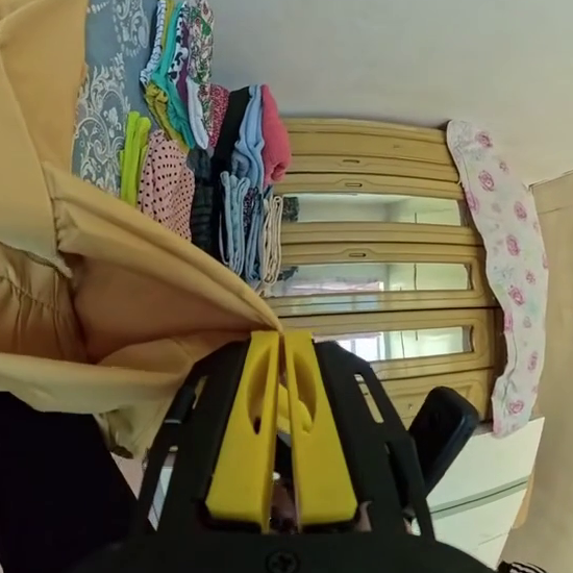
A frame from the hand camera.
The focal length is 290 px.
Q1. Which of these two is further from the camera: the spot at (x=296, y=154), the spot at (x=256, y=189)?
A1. the spot at (x=296, y=154)

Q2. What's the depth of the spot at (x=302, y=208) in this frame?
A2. about 1.62m

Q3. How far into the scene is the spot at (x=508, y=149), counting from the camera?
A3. about 1.75m

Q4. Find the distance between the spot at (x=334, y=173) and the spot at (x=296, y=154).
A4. about 0.24m

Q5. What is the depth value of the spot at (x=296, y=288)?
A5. about 1.60m

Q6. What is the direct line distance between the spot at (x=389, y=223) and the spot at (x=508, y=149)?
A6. about 1.32m

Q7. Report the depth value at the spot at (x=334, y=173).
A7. about 1.58m

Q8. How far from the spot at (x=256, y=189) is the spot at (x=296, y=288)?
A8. about 0.66m

